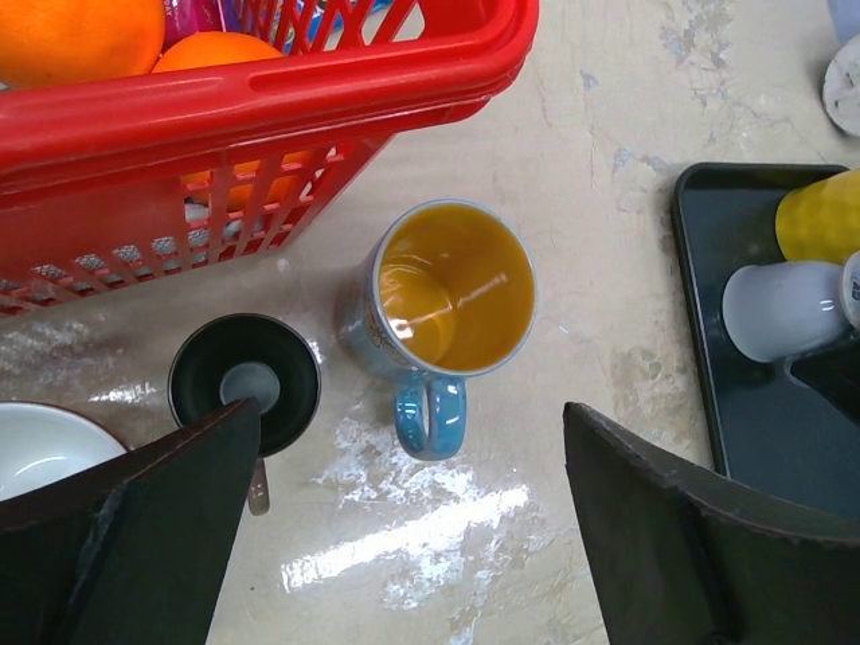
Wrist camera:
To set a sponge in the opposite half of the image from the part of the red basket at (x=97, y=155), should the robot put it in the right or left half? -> Right.
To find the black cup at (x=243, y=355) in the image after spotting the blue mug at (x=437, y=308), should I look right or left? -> Left.
